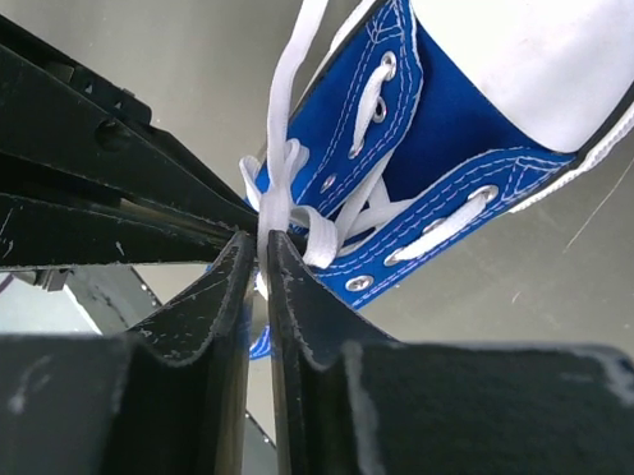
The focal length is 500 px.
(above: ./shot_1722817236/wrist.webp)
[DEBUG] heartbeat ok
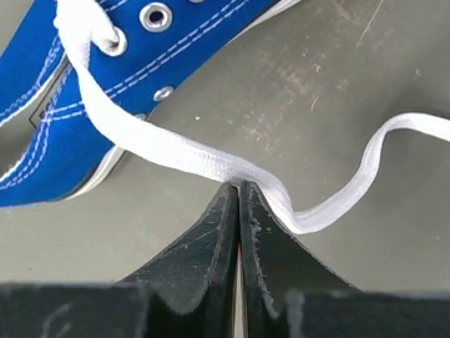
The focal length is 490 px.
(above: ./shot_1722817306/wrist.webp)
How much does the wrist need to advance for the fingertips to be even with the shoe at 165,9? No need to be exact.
41mm

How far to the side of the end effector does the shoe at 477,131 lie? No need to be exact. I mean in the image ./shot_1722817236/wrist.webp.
right: 65mm

